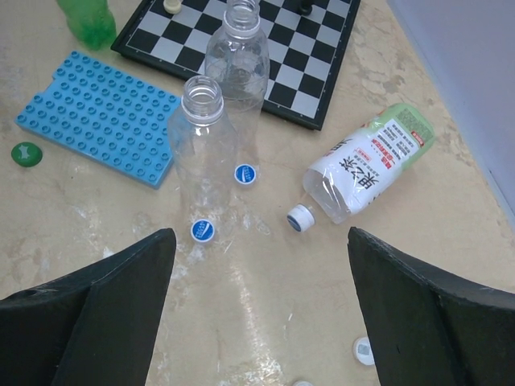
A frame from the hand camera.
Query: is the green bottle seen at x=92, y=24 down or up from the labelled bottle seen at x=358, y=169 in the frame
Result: up
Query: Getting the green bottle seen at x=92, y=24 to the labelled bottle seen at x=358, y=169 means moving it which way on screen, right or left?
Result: right
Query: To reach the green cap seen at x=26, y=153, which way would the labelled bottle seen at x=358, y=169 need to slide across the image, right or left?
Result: left
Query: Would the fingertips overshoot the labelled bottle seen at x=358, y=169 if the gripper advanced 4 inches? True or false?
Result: false
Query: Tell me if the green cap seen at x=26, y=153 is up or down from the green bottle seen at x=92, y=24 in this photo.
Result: down
